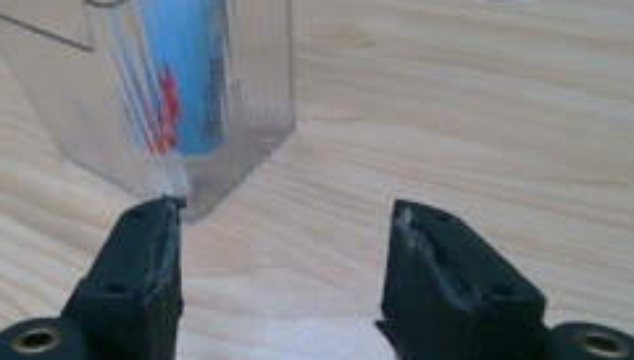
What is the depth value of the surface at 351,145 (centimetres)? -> ~27.2 centimetres
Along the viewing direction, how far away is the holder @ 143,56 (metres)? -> ~0.181 metres
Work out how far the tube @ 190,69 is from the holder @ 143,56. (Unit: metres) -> ~0.022 metres
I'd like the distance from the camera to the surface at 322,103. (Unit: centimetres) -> ~29.6 centimetres
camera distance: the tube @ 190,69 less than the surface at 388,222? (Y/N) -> Y
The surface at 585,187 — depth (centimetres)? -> ~24.6 centimetres
